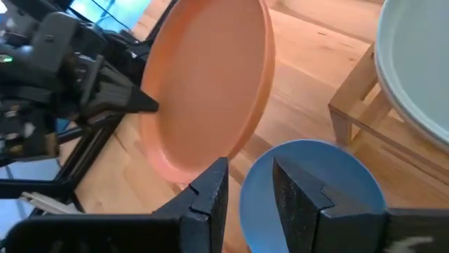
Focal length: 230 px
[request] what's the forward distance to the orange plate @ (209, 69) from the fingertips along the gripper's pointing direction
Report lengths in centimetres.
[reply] 12.8 cm
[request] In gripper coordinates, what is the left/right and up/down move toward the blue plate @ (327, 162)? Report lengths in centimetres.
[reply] right by 13.3 cm, then down by 10.8 cm
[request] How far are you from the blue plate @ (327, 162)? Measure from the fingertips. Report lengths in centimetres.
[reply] 26.1 cm
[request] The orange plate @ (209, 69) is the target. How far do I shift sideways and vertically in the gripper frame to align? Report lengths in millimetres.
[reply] left by 30 mm, then up by 31 mm
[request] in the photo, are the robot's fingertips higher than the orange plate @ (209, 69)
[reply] no
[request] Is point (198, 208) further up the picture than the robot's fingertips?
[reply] no
